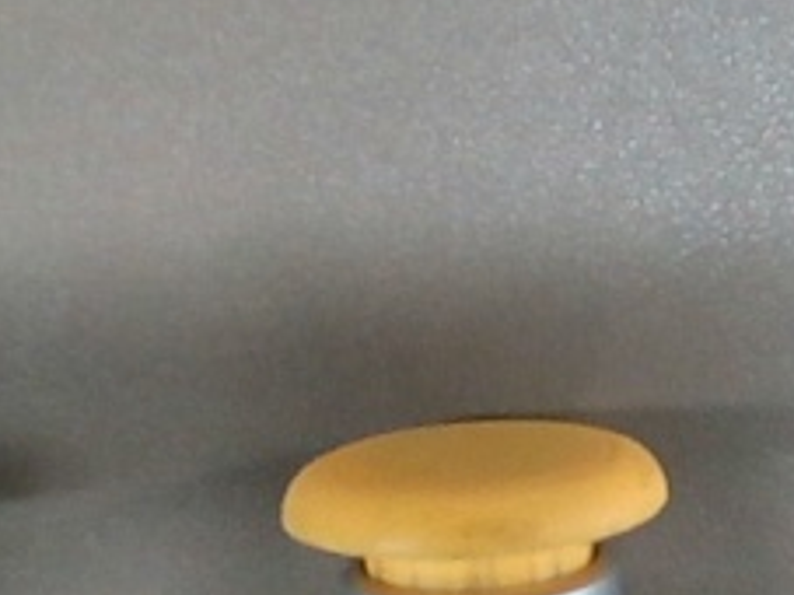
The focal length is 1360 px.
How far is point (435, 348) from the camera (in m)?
0.16
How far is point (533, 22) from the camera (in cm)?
15.5
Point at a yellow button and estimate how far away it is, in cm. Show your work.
Pixel: (466, 509)
Edge pixels: (285, 509), (659, 509)
Span in the image = 659 − 285 = 374 px
Physical span ≈ 3.9 cm
Distance from the camera = focal length × physical span / span in the image = 1360 × 3.9 / 374 = 14.2 cm
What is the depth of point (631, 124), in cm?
15.7
